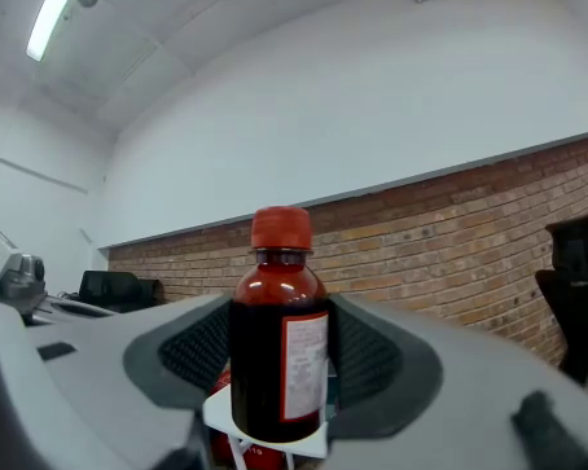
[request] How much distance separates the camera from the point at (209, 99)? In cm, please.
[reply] Roughly 126.2 cm
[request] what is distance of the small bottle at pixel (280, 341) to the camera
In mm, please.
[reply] Roughly 91 mm
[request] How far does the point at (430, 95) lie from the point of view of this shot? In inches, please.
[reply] Roughly 27.6 in
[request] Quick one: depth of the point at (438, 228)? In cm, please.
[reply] Roughly 78.5 cm
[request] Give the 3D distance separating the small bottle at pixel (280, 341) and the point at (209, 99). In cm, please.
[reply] Roughly 177.4 cm
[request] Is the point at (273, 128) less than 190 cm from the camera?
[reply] Yes
